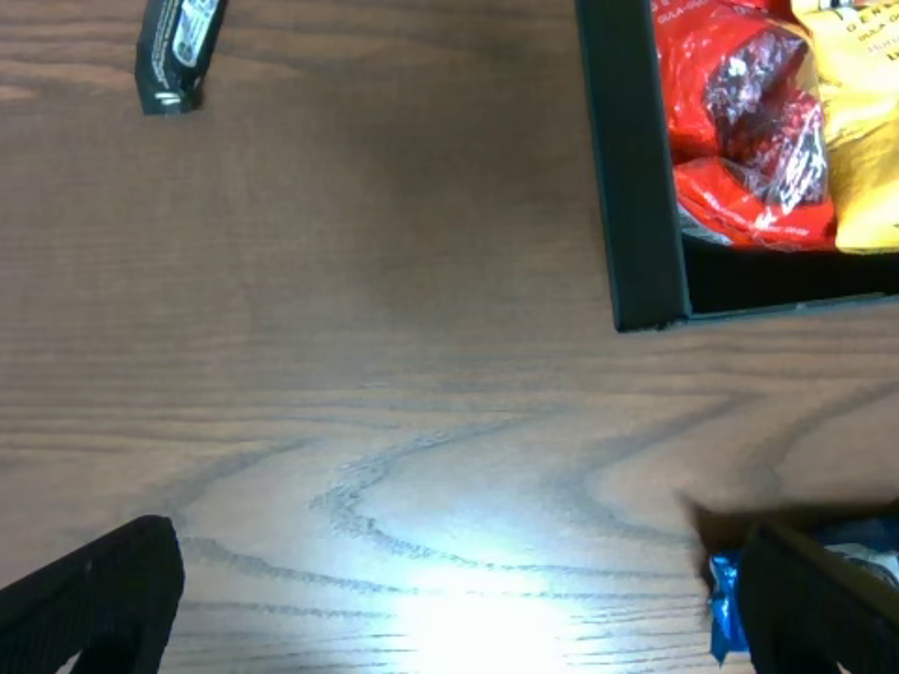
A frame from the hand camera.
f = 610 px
- Which way is the Oreo packet at (176,72) from the fingertips, left or right, and how far? Use centimeters. No need to be exact. Return JSON. Count left as positive.
- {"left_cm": 13}
- From the camera's perspective on the wrist, up or down to point at the Oreo packet at (176,72)? Return JSON.
- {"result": "up"}
- I need the approach-axis distance from the fingertips to the Oreo packet at (176,72). Use centimeters. No need to be exact. Return JSON.
- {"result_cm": 24}
